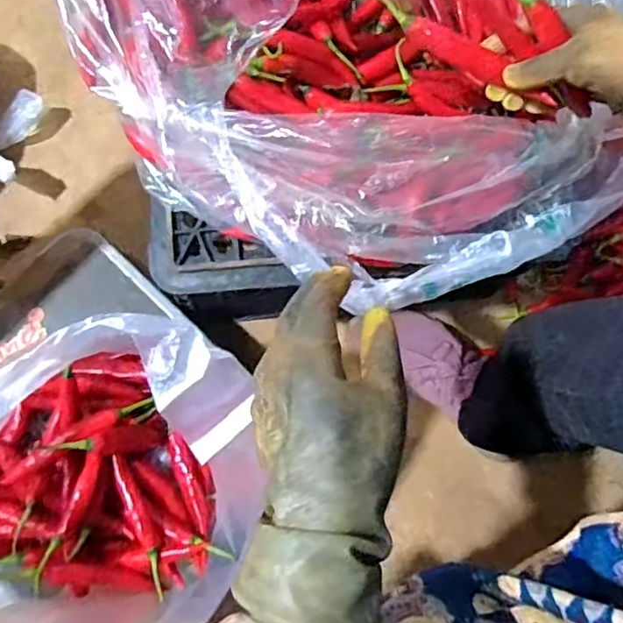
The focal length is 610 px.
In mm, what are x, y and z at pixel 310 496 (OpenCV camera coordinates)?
(-1, 76, 276)

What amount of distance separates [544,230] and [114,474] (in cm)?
41.0

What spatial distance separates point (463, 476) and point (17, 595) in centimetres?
46.7

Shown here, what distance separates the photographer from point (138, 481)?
0.567m

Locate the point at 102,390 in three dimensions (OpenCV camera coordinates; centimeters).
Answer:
(-19.8, 7.0, 58.7)

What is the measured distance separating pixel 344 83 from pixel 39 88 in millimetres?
446

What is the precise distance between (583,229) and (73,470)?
1.501ft

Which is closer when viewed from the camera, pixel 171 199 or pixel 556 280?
pixel 171 199

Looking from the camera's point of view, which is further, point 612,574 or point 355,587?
point 612,574

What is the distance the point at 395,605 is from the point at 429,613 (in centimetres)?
2.1

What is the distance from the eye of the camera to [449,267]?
432 mm

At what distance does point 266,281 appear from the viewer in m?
0.523

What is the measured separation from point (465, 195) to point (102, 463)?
378 millimetres

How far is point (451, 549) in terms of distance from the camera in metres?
0.722

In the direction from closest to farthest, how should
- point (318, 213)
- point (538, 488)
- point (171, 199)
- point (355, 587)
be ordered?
point (355, 587) < point (318, 213) < point (171, 199) < point (538, 488)

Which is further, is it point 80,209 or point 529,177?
point 80,209

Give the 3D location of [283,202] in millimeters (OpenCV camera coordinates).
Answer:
(-21, -81, 443)

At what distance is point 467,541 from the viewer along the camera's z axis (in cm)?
72.3

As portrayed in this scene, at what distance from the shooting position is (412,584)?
0.433 m

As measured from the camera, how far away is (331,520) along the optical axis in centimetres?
27.4

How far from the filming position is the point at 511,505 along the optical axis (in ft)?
2.379

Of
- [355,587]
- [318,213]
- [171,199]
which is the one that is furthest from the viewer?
[171,199]

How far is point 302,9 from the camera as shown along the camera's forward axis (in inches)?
19.13
